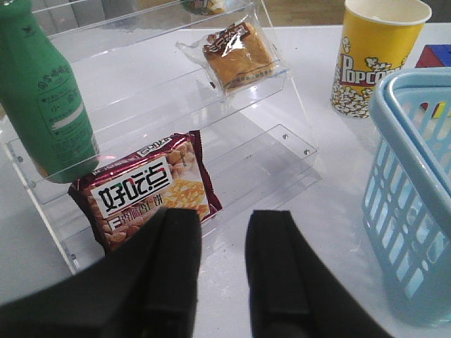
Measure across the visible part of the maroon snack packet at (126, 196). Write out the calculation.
True span: about 14.1 cm
Opposite edges: (83, 211), (206, 171)
Span in pixels = sqrt((206 - 83)^2 + (211 - 171)^2) = 129 px
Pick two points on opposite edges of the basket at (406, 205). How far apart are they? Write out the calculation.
True span: about 26.1 cm
Opposite edges: (406, 70), (406, 320)
Span in pixels = 320 - 70 = 250 px
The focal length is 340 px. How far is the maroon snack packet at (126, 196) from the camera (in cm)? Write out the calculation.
Distance from the camera = focal length * true span / span in pixels = 340 * 14.1 / 129 = 37.2 cm
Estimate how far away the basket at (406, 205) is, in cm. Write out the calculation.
Distance from the camera = focal length * true span / span in pixels = 340 * 26.1 / 250 = 35.5 cm
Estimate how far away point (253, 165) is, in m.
0.527
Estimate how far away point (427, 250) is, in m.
0.303
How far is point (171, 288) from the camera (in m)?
0.077
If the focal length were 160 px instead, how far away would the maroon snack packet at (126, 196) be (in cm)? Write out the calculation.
Distance from the camera = focal length * true span / span in pixels = 160 * 14.1 / 129 = 17.5 cm
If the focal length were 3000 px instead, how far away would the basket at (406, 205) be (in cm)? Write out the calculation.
Distance from the camera = focal length * true span / span in pixels = 3000 * 26.1 / 250 = 313.2 cm
